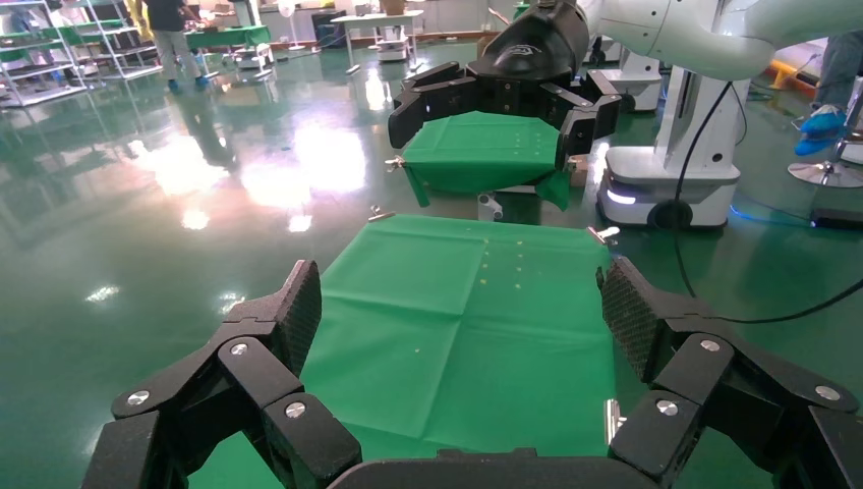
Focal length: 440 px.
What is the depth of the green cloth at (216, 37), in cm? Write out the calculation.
Actual size ≈ 102.2 cm
Endpoints: (187, 40), (270, 34)
Size in pixels = √((270 - 187)² + (40 - 34)²) = 83 px
Depth = focal length · actual size / size in pixels = 440 · 102.2 / 83 = 541.8 cm
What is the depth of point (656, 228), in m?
2.235
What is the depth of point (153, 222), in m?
2.600
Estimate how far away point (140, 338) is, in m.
1.801
